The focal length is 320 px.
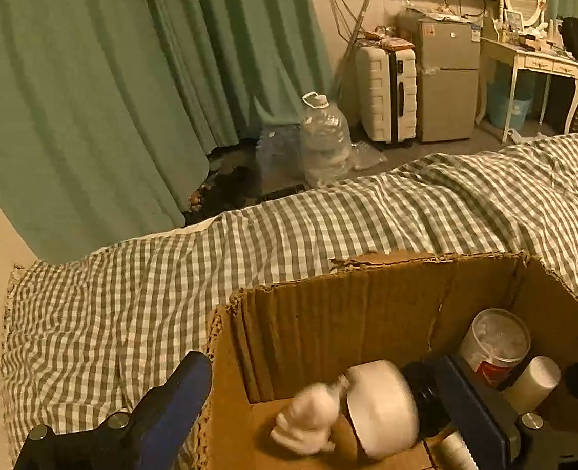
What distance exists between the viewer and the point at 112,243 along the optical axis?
0.99 m

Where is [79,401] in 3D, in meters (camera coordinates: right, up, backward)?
(-0.268, -0.192, -0.287)

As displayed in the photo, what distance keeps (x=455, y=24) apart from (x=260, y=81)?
3.943 ft

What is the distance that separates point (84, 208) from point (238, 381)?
918 mm

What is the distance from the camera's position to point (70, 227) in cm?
79.5

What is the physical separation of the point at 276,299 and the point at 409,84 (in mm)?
1703

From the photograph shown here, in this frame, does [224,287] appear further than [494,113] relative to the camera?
No

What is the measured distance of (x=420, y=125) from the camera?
5.675ft

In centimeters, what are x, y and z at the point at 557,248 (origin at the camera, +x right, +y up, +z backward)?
(35.3, -0.7, -30.6)

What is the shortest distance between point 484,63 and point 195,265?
2.26 meters

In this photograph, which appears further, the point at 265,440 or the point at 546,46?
the point at 546,46

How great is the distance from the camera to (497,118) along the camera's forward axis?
1785 mm

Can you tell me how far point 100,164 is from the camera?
964 mm

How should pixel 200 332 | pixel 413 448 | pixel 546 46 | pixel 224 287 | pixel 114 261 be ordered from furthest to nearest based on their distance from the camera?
pixel 546 46
pixel 114 261
pixel 224 287
pixel 200 332
pixel 413 448

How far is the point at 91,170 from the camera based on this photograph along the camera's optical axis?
91.2 centimetres

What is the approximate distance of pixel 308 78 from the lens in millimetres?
1841

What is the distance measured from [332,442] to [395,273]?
16.1cm

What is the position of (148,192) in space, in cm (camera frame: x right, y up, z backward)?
(-60.9, 19.2, -126.3)

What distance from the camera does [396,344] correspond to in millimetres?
258

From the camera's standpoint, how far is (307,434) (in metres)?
0.21

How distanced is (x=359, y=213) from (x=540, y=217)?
10.57 inches

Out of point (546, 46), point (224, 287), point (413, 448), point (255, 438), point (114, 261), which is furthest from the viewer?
point (546, 46)

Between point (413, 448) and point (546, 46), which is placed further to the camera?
point (546, 46)
